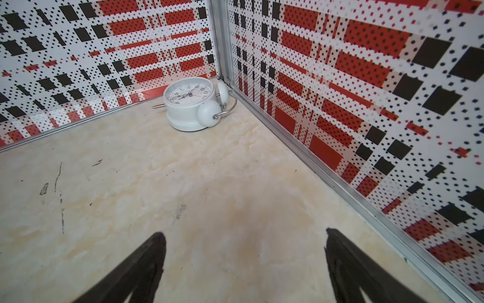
L/R offset to the white alarm clock from the tips? A rough figure will do. Say it as you would aloud. -> Left: ten centimetres.
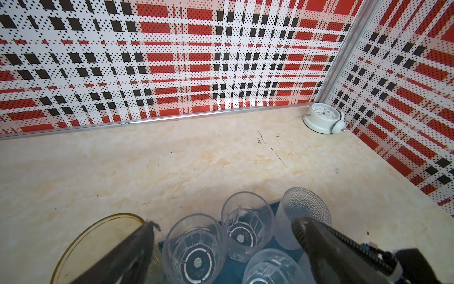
L/R offset to the amber tumbler near x=81, y=240 from the tips? A rough figure will do. Say it as you would aloud. -> Left: fifteen centimetres.
